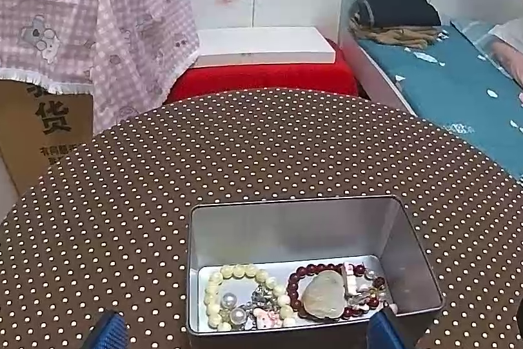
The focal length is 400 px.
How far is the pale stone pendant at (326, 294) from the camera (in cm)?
29.3
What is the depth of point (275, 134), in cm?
43.8
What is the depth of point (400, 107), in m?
1.15
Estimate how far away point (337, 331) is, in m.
0.20
